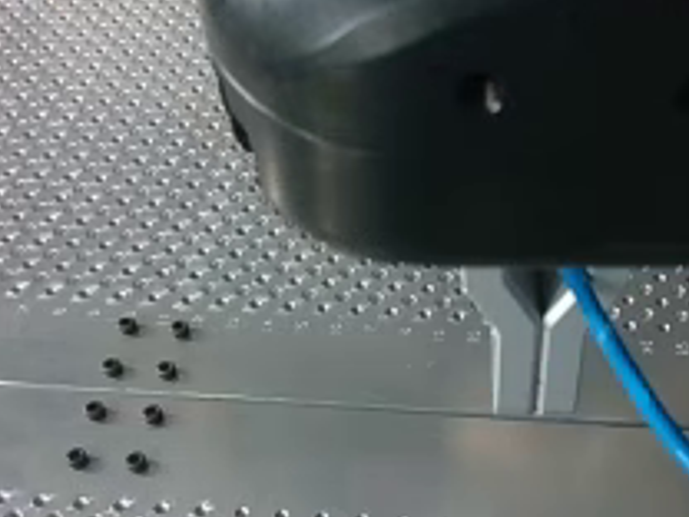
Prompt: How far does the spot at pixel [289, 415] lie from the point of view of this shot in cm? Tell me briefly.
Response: The spot at pixel [289, 415] sits about 54.0 cm away.

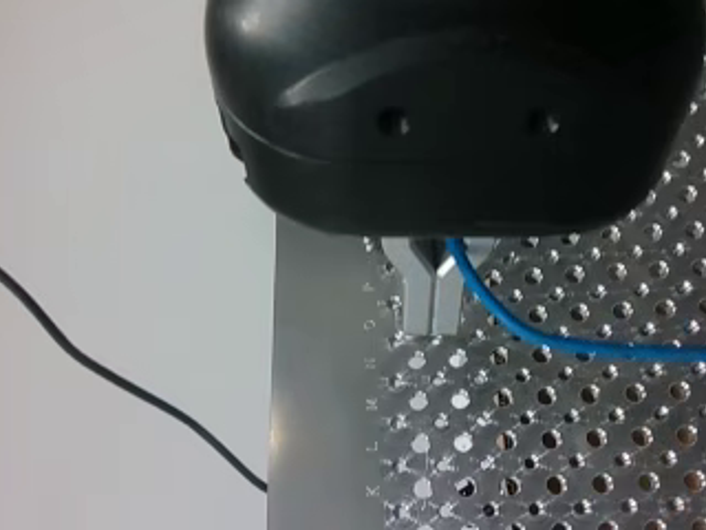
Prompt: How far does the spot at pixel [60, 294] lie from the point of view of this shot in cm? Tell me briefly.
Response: The spot at pixel [60, 294] sits about 38.4 cm away.

